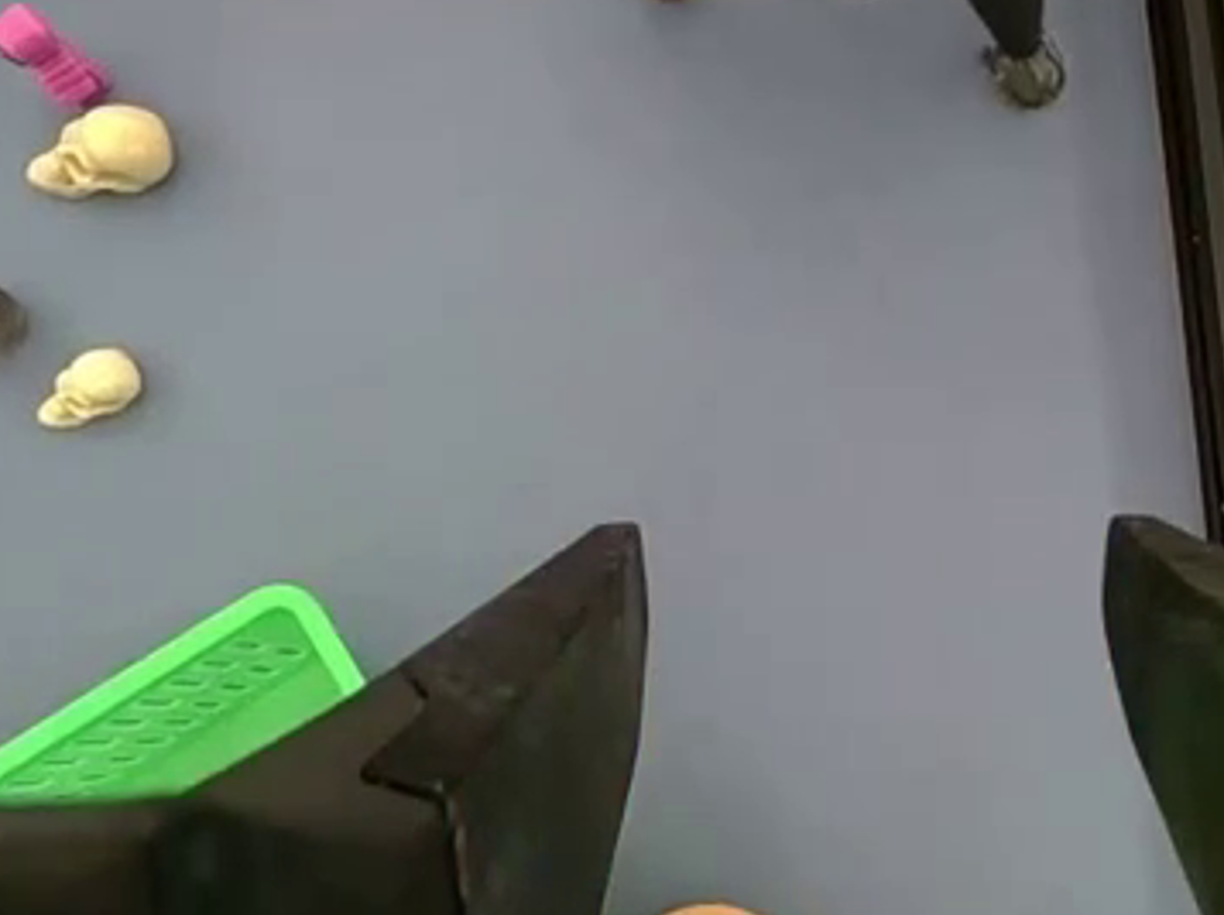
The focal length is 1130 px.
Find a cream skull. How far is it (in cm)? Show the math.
Position in the image: (111, 155)
Edges: (41, 155), (170, 145)
Apparent size = sqrt((170 - 41)**2 + (155 - 145)**2) = 129 px
Real size ~ 3.2 cm
Depth = focal length * real size / apparent size = 1130 * 3.2 / 129 = 28.0 cm
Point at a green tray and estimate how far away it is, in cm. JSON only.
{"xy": [217, 693], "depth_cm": 24.5}
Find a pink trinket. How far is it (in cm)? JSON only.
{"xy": [73, 77], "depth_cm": 27.6}
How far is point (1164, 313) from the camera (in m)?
0.320
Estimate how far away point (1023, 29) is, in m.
0.297
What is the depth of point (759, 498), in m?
0.295
